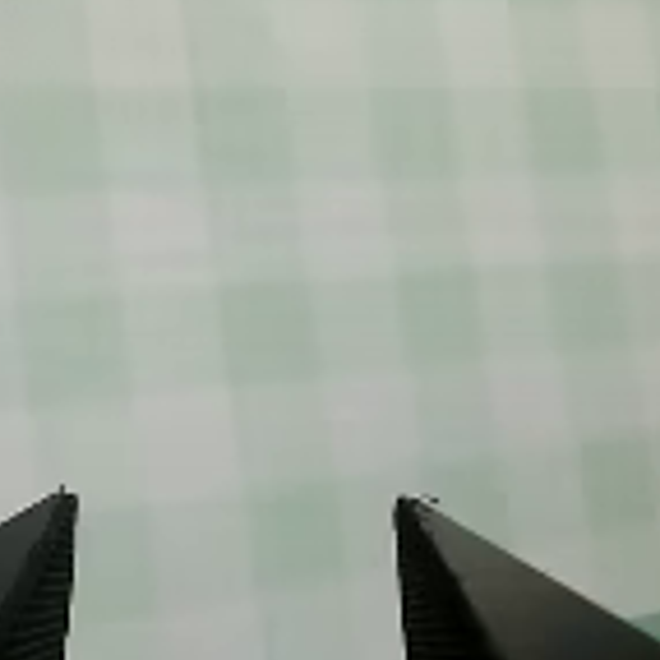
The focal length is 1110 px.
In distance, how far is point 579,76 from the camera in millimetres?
517

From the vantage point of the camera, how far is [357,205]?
0.458 meters

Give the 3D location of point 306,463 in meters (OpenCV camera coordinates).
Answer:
(-0.009, 0.052, 0.432)

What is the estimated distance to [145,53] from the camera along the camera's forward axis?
0.427 meters

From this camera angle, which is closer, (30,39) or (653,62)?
(30,39)

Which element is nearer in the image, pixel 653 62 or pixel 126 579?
pixel 126 579

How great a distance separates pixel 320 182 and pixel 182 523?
148mm

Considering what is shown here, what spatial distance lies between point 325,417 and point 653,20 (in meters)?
0.259

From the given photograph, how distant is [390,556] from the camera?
0.442 meters

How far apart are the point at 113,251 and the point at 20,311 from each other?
0.042 m

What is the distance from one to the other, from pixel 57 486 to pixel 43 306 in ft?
0.214

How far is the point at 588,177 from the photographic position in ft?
1.678

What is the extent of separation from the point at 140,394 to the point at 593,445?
20.5 centimetres

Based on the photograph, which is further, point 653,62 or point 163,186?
point 653,62

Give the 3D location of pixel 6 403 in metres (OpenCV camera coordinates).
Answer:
(-0.114, 0.026, 0.385)

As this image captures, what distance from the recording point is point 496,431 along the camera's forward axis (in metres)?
0.471

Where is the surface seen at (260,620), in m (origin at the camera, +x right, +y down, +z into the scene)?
(-0.026, 0.110, 0.415)

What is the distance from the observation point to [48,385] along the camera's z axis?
39.3 centimetres

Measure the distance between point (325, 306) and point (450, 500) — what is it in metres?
0.095

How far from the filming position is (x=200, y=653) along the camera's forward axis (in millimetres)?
403

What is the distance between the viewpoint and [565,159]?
507 millimetres
